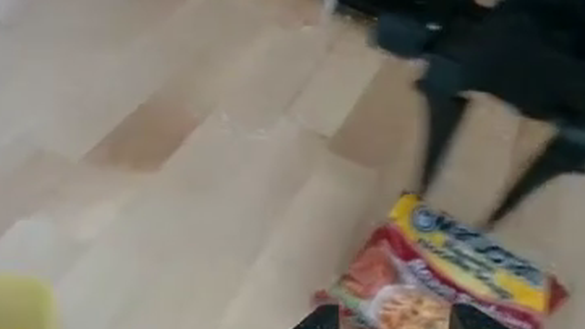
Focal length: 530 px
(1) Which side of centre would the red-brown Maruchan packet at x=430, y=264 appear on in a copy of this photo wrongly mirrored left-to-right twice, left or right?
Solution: Right
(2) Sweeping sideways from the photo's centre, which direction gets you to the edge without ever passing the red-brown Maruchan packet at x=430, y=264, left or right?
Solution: Left
